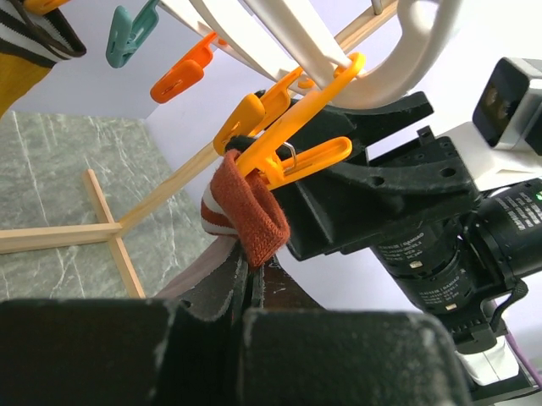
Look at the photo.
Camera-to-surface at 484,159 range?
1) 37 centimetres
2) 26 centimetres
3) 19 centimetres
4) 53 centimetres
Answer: 3)
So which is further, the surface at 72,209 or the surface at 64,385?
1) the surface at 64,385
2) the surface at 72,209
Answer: 2)
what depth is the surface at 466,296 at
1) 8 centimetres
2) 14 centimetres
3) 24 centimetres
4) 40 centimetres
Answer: 3)
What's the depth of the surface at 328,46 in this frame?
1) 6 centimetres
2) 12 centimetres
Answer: 2)
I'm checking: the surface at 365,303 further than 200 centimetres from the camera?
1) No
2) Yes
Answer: 1)
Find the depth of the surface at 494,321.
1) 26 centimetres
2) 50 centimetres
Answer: 1)
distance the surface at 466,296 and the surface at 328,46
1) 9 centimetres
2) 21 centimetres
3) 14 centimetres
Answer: 2)
